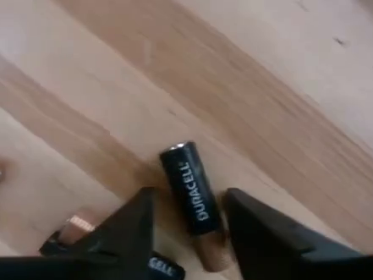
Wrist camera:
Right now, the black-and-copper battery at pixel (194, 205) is 0.7 centimeters from the gripper tips.
